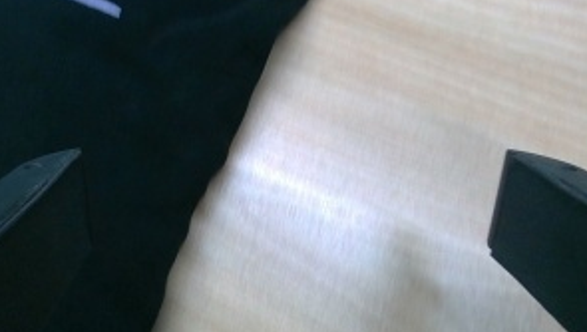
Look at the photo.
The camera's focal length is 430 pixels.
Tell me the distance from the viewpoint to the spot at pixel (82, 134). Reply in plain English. The range from the camera to the spot at pixel (82, 134) is 126 millimeters.
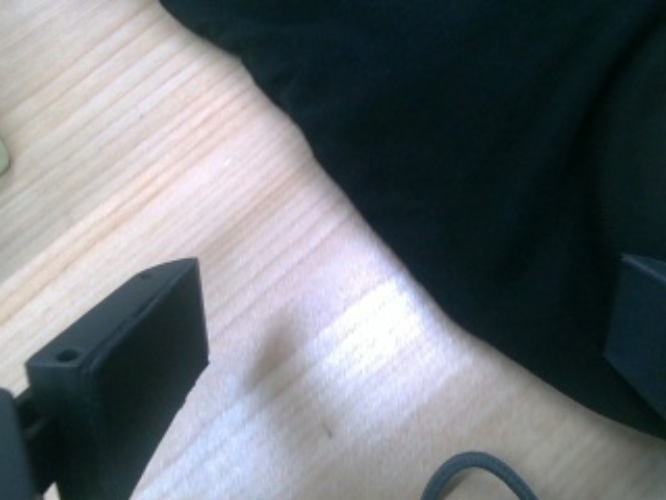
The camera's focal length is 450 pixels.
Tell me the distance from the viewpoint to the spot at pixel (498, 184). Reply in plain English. The range from the camera to the spot at pixel (498, 184) is 102 millimeters.
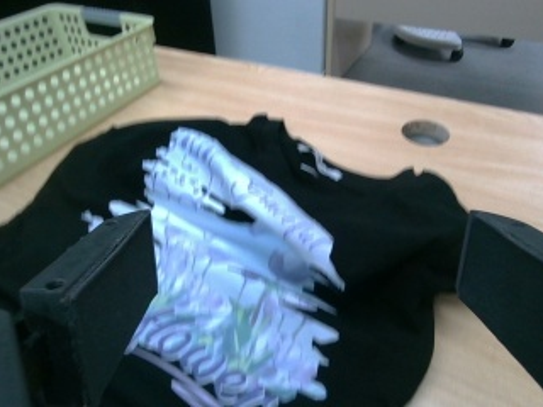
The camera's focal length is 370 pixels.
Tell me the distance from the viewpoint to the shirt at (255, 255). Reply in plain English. The range from the camera to the shirt at (255, 255) is 288 millimeters.
